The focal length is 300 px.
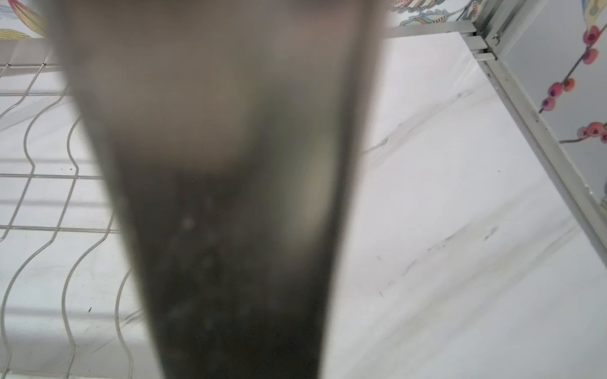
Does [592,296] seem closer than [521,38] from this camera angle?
Yes

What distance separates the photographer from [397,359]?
0.734 feet

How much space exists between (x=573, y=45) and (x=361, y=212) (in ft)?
0.950

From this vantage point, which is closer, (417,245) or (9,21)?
(417,245)

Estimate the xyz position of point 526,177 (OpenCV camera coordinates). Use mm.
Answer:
(188, -11, 303)

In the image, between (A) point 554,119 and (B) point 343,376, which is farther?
(A) point 554,119

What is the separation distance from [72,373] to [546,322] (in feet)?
1.080

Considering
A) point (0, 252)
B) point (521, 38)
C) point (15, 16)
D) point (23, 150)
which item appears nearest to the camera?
point (0, 252)

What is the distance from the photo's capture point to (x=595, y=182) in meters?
0.360

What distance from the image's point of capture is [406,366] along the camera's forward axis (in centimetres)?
22.3

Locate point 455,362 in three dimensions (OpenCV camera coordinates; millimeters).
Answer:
(97, 108, 228)

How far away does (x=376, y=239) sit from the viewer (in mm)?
260

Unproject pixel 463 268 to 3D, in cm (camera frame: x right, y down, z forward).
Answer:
(11.7, 5.5, 25.8)

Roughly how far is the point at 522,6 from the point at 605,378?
0.355 metres

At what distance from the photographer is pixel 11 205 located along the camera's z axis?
0.715 ft

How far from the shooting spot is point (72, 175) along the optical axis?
23.7 cm

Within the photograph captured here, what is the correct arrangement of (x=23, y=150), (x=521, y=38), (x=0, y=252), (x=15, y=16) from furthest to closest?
1. (x=521, y=38)
2. (x=15, y=16)
3. (x=23, y=150)
4. (x=0, y=252)

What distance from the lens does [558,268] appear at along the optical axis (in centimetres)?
26.8

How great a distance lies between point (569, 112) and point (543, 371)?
26.4 centimetres

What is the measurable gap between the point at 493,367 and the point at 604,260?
0.409ft

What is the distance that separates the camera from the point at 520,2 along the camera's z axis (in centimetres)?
39.3

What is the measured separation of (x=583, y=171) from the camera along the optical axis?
0.369m

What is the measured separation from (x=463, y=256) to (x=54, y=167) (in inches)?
13.93
